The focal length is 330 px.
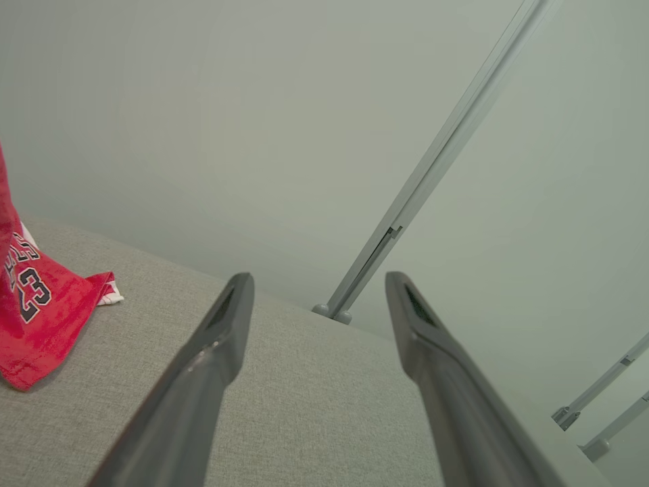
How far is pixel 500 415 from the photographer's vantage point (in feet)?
0.19

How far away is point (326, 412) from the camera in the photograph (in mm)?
324

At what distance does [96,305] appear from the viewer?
0.29 meters

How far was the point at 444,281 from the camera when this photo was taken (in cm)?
87.3

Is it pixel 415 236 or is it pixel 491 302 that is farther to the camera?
pixel 491 302

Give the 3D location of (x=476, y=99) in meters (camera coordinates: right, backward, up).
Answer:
(0.315, -0.694, 0.300)

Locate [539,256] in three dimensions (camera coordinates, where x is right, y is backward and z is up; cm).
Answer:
(58.0, -88.3, -3.4)

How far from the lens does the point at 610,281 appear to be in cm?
95.5

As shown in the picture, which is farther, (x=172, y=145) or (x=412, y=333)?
(x=172, y=145)

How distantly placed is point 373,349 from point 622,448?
45.93 inches

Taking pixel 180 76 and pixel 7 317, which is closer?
pixel 7 317

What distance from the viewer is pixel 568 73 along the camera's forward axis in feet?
2.28

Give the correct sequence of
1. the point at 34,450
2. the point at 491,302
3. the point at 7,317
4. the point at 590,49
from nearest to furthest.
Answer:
the point at 34,450 → the point at 7,317 → the point at 590,49 → the point at 491,302

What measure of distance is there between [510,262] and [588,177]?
272 millimetres

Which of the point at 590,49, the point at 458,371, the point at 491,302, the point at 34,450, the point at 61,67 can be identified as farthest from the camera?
the point at 491,302

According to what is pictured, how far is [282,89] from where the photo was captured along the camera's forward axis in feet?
2.06

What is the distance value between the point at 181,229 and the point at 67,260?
1.192ft

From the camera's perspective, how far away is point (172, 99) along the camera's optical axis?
1.986 feet

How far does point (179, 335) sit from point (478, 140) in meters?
0.70

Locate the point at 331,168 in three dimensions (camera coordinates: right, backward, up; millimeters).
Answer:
(15, -704, 157)

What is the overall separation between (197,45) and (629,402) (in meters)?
1.59

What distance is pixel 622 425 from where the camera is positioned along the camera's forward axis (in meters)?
1.04

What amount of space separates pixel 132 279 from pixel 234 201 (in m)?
0.35
